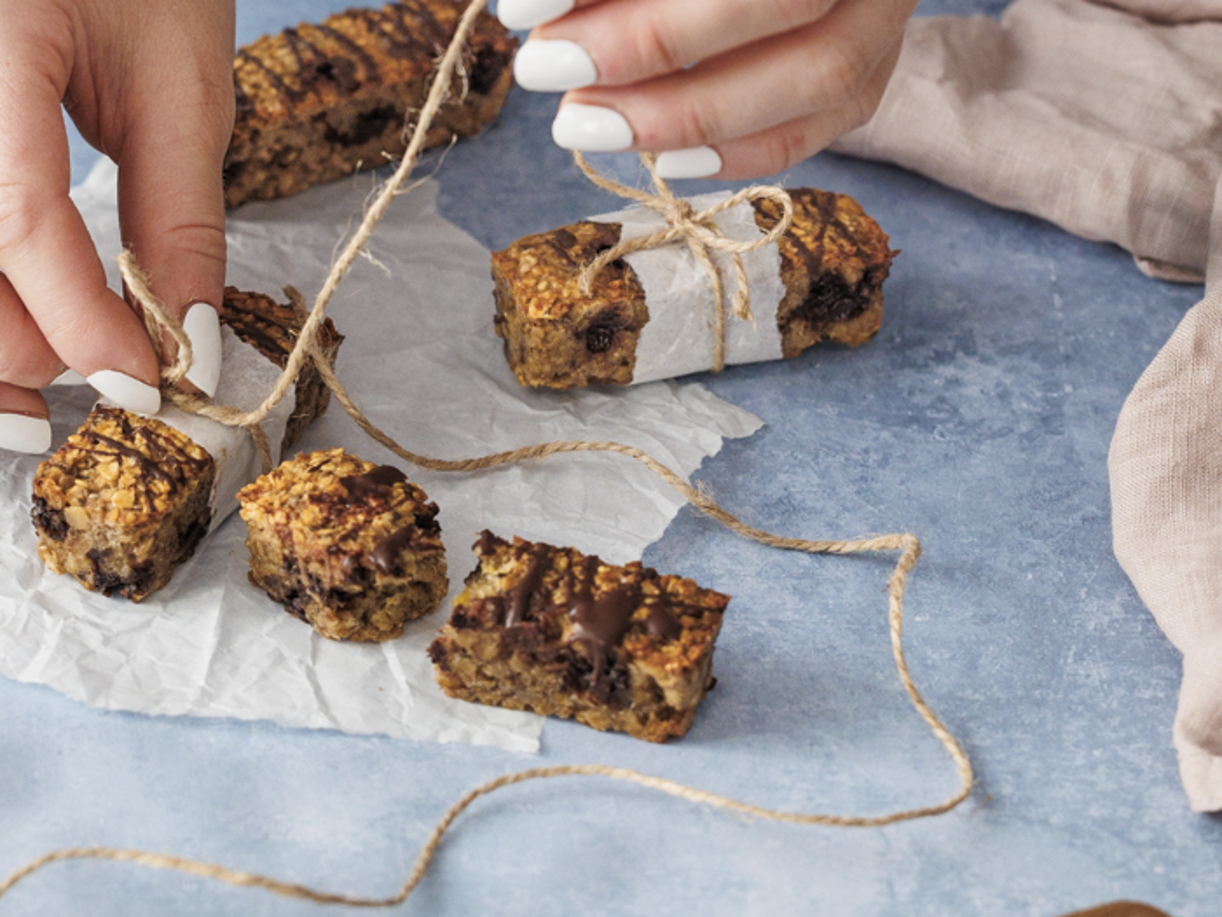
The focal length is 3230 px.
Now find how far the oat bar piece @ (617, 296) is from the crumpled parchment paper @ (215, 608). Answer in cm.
~11.9 centimeters
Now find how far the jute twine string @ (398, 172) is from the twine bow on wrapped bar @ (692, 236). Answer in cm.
~10.6 centimeters
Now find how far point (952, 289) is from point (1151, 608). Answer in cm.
~11.8 centimeters
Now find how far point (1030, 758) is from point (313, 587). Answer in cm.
~15.1 centimeters
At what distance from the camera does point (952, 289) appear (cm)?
Depth: 77.9 centimeters.
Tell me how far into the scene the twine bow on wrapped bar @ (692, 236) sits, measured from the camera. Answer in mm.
737 millimeters or so.
